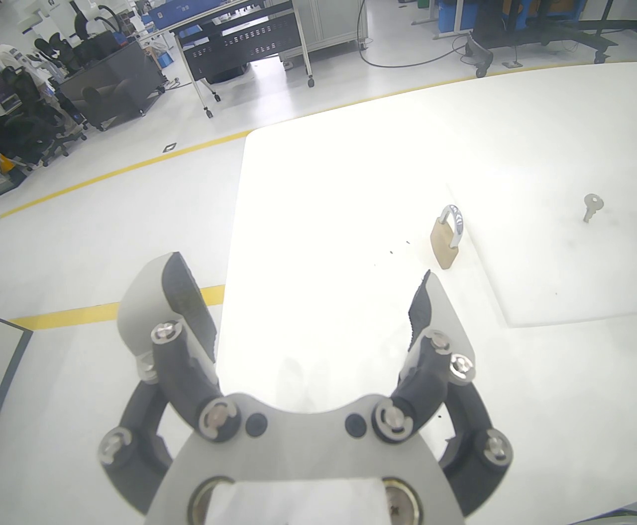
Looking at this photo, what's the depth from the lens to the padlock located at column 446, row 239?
22.8 centimeters.
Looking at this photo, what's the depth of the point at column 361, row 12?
234.5 centimeters.
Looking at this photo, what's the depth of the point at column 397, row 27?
281.9 centimeters.
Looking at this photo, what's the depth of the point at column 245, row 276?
30.8 centimeters.
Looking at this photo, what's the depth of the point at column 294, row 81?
247.9 centimeters.
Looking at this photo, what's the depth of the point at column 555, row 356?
18.5 centimeters.
